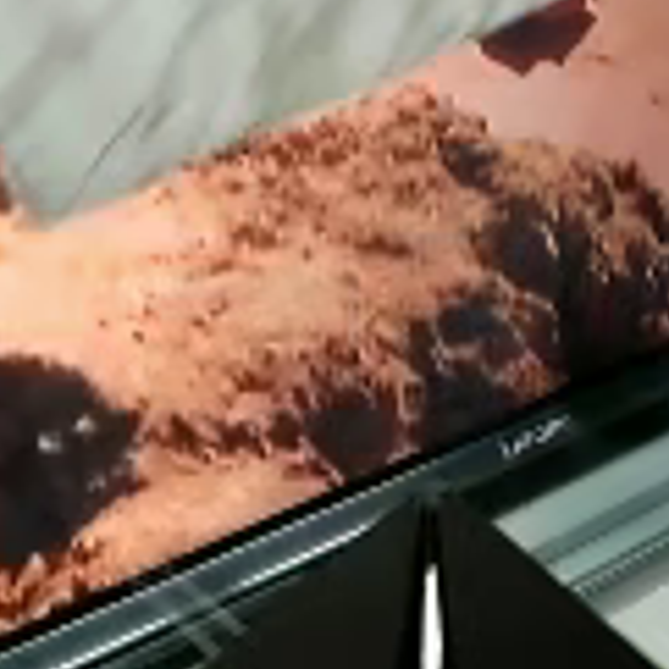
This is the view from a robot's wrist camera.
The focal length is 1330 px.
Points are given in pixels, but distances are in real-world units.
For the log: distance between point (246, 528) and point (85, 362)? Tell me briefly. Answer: Approximately 69 millimetres.
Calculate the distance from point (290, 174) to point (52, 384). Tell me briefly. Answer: About 90 millimetres, straight-line.
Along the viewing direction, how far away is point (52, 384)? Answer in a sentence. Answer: The camera is 361 millimetres from point (52, 384).
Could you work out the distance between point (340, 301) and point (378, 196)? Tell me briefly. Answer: About 34 millimetres, straight-line.
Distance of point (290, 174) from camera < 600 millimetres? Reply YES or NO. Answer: YES
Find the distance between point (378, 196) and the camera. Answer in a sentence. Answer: That's 400 millimetres.
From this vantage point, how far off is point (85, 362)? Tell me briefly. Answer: 365 millimetres.
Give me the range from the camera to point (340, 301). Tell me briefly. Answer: 397 millimetres, roughly.
